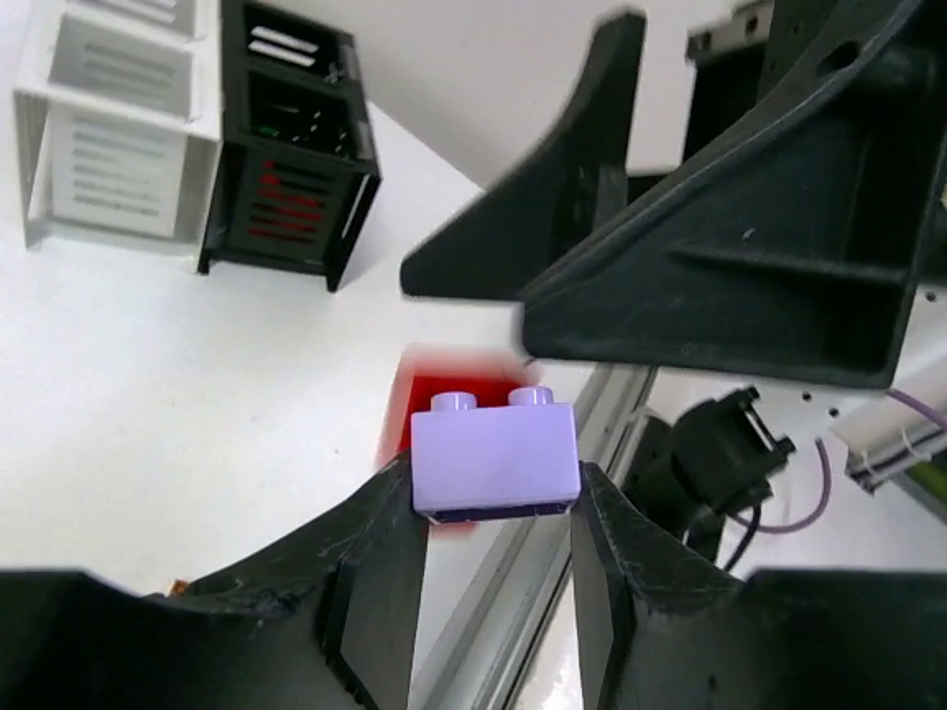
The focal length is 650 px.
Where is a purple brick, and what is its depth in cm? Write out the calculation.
Pixel: (487, 464)
Endpoints: (412, 460), (576, 448)
Size in the image = sqrt((576 - 412)^2 + (460 - 448)^2) = 164 px
Physical size ≈ 3.2 cm
Distance = focal length * physical size / size in the image = 650 * 3.2 / 164 = 12.7 cm
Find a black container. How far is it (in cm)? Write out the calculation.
Pixel: (298, 181)
Endpoints: (224, 139), (375, 153)
Size in the image = sqrt((375 - 224)^2 + (153 - 139)^2) = 152 px
Physical size ≈ 10.4 cm
Distance = focal length * physical size / size in the image = 650 * 10.4 / 152 = 44.5 cm
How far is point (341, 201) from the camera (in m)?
0.487
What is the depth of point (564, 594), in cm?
50.1
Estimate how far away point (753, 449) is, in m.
0.482
